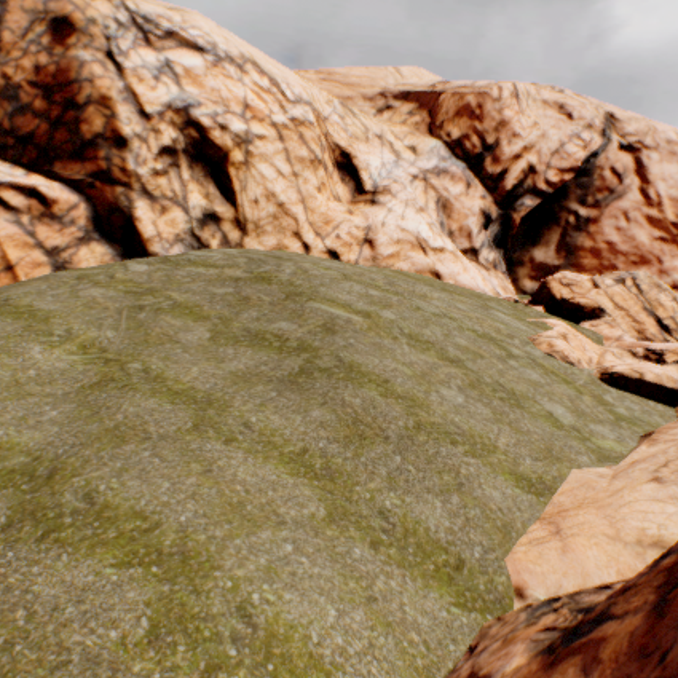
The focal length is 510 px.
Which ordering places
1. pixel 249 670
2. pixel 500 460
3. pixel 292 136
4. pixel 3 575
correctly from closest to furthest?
pixel 249 670 → pixel 3 575 → pixel 500 460 → pixel 292 136

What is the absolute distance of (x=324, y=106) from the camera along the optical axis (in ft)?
100

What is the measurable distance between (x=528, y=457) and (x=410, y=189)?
80.7ft

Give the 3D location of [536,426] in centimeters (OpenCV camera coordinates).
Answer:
(469, 207, 1146)

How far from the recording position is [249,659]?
207 inches

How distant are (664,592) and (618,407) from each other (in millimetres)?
11992

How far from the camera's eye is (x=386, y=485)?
8.76m

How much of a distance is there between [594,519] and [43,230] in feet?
65.8

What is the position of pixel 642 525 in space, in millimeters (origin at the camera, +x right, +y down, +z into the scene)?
(4943, 3043, 7589)

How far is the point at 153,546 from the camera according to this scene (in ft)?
21.7

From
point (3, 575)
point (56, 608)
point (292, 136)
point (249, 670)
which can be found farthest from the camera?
point (292, 136)

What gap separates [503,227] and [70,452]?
101ft

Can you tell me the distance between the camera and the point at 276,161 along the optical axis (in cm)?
2498

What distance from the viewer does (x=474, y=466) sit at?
30.8 feet

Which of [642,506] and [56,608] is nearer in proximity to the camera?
[56,608]

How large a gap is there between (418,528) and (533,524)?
222 centimetres

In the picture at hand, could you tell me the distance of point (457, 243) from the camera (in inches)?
1288

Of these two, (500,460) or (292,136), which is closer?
(500,460)

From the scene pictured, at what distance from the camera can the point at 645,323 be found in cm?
2323

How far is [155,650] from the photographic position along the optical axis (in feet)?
17.2

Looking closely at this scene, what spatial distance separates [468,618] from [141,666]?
4.09 meters

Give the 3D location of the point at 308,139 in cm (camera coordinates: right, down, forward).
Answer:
(-133, -974, 2622)

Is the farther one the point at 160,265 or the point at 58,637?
the point at 160,265
